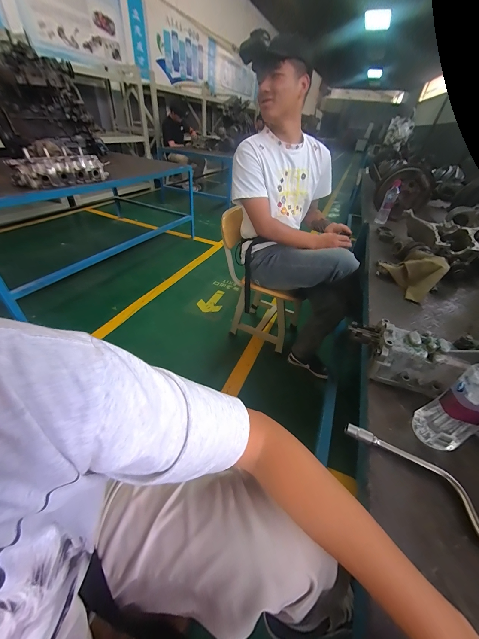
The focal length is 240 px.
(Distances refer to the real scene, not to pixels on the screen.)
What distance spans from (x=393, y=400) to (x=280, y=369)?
3.283 ft

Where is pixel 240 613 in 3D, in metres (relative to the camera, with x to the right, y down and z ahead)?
(0.001, 0.306, 0.251)

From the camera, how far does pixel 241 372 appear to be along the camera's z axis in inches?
55.08

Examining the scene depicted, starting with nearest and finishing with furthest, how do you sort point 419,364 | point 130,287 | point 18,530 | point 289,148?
point 18,530
point 419,364
point 289,148
point 130,287

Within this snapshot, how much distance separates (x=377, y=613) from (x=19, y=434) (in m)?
0.385

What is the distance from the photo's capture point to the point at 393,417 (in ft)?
1.452

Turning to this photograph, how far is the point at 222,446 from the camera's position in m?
0.233

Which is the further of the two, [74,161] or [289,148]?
[74,161]

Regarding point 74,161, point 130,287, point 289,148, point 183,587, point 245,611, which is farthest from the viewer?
point 130,287

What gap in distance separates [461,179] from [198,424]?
7.589 ft

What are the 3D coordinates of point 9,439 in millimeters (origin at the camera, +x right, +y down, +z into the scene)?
(-117, 61, 122)

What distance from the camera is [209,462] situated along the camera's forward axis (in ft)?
0.756

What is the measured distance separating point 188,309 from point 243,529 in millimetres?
1631

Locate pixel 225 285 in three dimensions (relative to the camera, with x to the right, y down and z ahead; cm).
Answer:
(-12.1, -29.3, 209.0)

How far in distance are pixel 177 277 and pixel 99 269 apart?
0.665 m

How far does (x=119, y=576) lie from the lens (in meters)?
0.311

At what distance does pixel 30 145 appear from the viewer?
1455 mm

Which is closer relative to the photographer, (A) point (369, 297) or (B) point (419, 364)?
(B) point (419, 364)

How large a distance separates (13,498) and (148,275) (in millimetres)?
2202

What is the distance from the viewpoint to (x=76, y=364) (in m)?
0.150

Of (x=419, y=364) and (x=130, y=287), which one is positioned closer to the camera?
(x=419, y=364)

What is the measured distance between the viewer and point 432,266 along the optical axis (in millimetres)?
756

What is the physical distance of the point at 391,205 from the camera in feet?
4.164
